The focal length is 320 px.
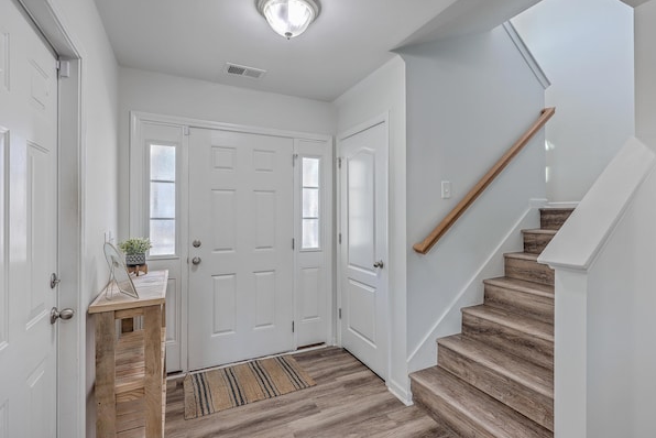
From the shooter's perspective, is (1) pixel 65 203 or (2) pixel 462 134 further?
(2) pixel 462 134

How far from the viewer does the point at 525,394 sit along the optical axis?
5.61 feet

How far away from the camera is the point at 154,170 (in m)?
2.57

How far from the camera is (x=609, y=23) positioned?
2959mm

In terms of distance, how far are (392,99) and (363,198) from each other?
82cm

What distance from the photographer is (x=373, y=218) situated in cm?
262

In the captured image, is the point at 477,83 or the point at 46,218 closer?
the point at 46,218

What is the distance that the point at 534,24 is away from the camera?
3.58m

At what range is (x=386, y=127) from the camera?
2422mm

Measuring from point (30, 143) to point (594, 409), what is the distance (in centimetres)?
230

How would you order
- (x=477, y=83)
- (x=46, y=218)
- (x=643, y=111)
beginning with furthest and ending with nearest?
(x=477, y=83), (x=643, y=111), (x=46, y=218)

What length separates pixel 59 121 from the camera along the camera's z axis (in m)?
1.39

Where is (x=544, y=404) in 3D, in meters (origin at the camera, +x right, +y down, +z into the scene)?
(1.09, 0.93, 1.62)

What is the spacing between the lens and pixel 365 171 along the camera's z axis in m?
2.72

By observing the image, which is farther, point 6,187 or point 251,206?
point 251,206

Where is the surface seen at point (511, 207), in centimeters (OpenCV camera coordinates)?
(155, -10, 270)

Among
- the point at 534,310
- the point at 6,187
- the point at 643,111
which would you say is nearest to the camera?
the point at 6,187

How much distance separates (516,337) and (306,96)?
8.41 ft

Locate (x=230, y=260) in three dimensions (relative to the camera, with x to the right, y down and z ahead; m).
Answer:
(-0.84, 0.35, 2.81)

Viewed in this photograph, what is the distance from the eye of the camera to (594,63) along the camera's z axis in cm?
306

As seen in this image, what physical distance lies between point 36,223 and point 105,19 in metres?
1.35

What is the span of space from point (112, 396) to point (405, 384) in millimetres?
1729

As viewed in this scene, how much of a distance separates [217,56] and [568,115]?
3409 millimetres
